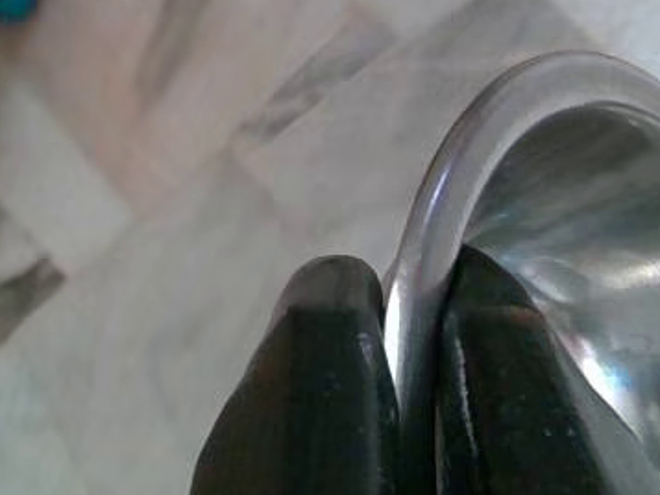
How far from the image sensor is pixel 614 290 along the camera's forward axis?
0.151 meters

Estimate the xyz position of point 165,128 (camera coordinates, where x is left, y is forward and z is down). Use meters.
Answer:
(0.185, 0.834, -0.133)

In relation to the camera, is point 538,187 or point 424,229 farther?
point 538,187

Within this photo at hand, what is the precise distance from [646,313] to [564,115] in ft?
0.192

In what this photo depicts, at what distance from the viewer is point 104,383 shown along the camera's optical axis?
0.848m

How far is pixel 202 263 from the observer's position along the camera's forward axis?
81.8cm

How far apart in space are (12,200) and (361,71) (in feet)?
1.465

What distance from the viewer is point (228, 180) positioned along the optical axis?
0.809 meters

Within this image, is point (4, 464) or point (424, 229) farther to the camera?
point (4, 464)

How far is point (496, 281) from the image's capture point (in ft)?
0.267

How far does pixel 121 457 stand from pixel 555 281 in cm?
77.9

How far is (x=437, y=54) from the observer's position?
737mm

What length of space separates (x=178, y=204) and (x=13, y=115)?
24.6 centimetres

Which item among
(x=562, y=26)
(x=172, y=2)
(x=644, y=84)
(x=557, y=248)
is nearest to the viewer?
(x=644, y=84)

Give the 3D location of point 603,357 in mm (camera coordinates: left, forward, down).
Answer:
(-56, 154, 23)

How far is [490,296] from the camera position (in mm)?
78

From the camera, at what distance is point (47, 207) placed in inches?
34.42

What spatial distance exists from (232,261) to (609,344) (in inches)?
26.51

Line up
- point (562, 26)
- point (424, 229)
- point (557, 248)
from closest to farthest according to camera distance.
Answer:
point (424, 229)
point (557, 248)
point (562, 26)

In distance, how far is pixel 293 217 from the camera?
785mm

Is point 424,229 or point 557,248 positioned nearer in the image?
point 424,229

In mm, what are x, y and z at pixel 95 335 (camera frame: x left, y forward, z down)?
(267, 853, 100)

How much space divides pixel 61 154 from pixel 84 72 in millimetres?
98
